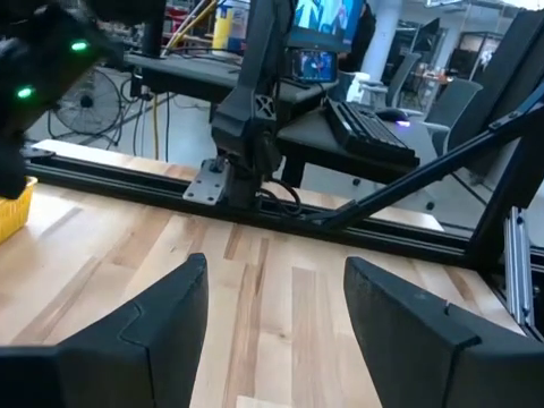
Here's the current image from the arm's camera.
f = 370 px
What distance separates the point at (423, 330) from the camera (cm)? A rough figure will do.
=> 7 centimeters
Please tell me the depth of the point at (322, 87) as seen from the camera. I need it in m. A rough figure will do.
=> 1.03 meters
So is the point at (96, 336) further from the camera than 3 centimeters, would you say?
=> yes
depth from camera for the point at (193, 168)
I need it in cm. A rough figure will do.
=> 68 centimeters
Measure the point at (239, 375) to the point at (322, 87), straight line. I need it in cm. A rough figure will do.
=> 88 centimeters
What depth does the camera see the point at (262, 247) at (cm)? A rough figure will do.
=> 49 centimeters
